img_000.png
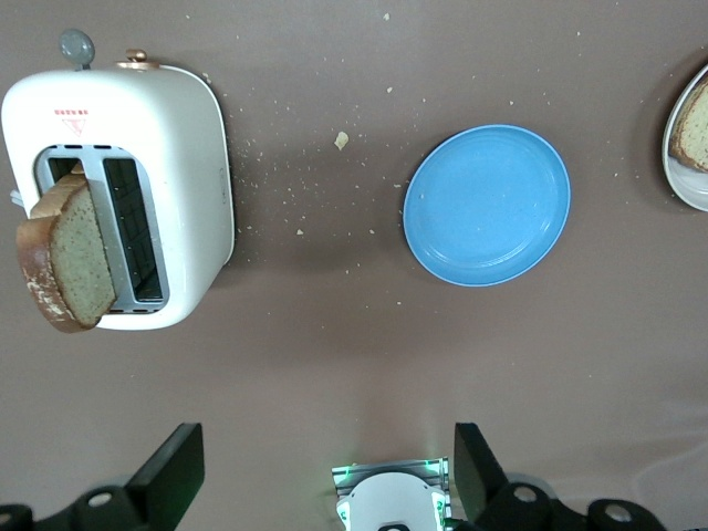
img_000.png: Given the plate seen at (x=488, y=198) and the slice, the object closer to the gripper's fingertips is the slice.
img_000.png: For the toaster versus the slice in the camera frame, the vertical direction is up.
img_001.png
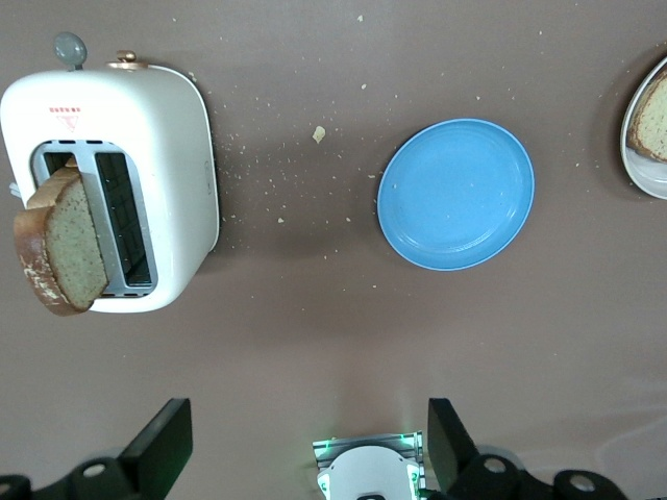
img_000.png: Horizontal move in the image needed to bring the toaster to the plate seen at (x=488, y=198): right.
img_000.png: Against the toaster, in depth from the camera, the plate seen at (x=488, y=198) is farther.
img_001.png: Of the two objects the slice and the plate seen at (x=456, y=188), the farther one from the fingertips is the plate.
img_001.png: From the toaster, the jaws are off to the right as seen in the photo.
